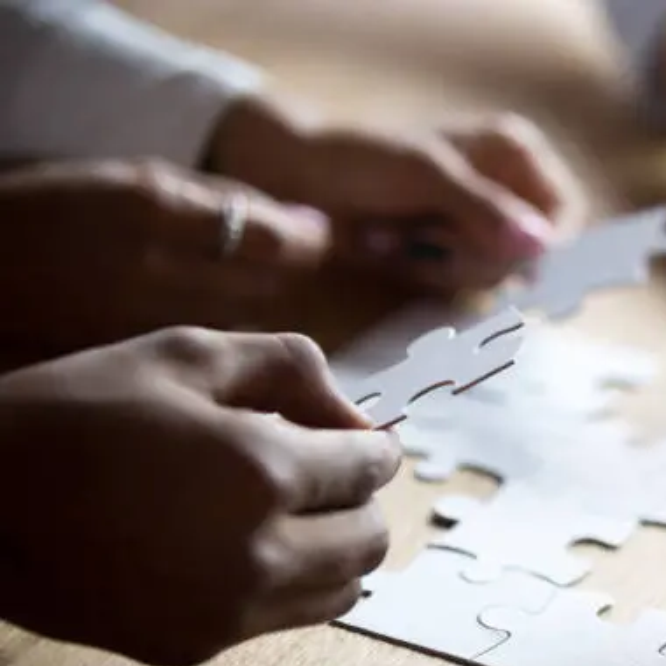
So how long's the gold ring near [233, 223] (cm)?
1.9 centimeters
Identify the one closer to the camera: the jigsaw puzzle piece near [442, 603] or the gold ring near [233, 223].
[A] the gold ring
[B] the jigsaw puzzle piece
[B] the jigsaw puzzle piece
